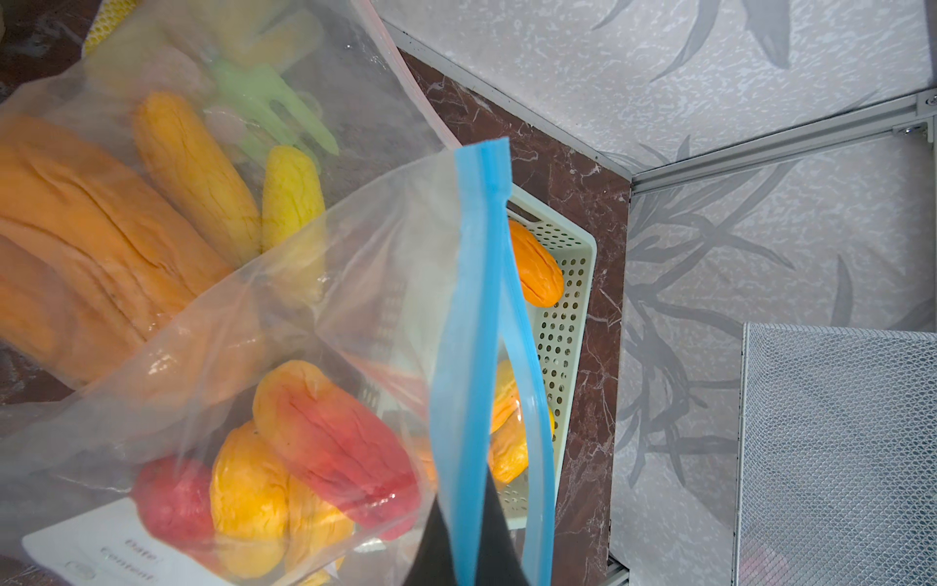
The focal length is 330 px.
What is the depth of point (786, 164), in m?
0.517
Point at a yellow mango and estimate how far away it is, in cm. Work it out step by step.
Location: (249, 472)
Endpoints: (211, 500), (287, 499)
Apparent span = sqrt((287 - 211)**2 + (500 - 499)**2) = 76 px
Real span ~ 3.9 cm
Distance from the camera = focal length * real span / apparent span = 330 * 3.9 / 76 = 16.9 cm
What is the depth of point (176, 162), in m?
0.230
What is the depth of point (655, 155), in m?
0.613
